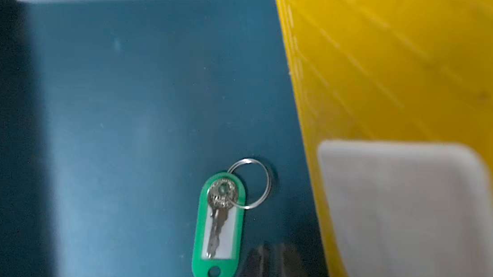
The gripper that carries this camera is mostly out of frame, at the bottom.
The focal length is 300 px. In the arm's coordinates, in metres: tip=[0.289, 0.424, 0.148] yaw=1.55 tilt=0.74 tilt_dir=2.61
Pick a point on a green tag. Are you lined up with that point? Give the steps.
Green tag: pixel (214, 271)
Going straight down, the gripper lands at: (220, 227)
Offset right in the picture ≈ -0.002 m
Offset up in the picture ≈ -0.019 m
Picture right, in the arm's axes = (cos(yaw), sin(yaw)) = (cos(1.55), sin(1.55)) = (0.021, 1.000)
Picture up, in the arm's axes = (-sin(yaw), cos(yaw)) = (-1.000, 0.021)
Move = offset right × picture right + offset up × picture up = -0.002 × (0.021, 1.000) + (-0.019) × (-1.000, 0.021) = (0.019, -0.002) m
Target = tip + move = (0.289, 0.424) + (0.019, -0.002) = (0.308, 0.422) m
Length of the move = √(0.019² + (-0.002)²) = 0.019 m
Lined up (within 0.02 m)? 0.019 < 0.02, so yes
